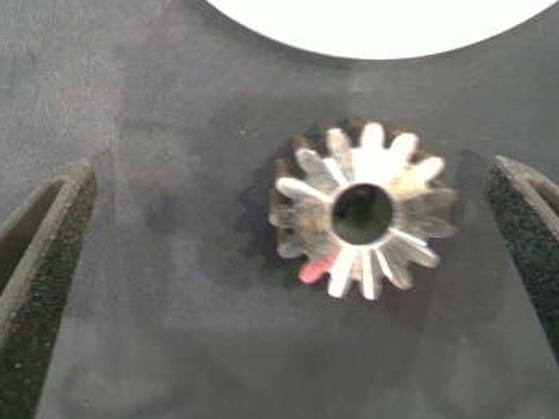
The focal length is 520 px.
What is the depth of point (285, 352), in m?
0.155
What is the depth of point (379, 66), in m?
0.133
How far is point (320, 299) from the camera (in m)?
0.150
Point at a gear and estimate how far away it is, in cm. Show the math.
Position in the image: (359, 215)
Edge pixels: (359, 281), (366, 124)
Apparent size = √((366 − 359)² + (281 − 124)²) = 157 px
Real size ≈ 3.7 cm
Depth = focal length × real size / apparent size = 520 × 3.7 / 157 = 12.3 cm
